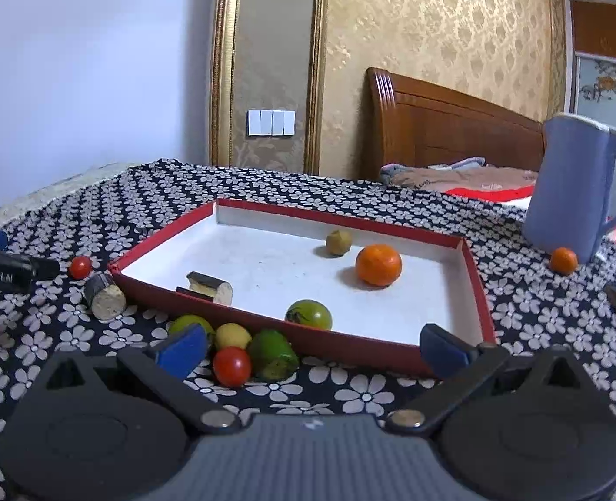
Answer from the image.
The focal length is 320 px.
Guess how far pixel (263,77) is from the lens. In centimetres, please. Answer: That's 100 centimetres.
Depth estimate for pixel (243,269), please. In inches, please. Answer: The camera is 13 inches from pixel (243,269).
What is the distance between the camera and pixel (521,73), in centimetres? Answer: Depth: 166 centimetres.
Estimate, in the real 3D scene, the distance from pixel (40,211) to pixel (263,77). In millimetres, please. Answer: The distance is about 834 millimetres.
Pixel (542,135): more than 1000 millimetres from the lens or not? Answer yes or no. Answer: yes
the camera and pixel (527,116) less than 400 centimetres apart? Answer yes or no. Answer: yes
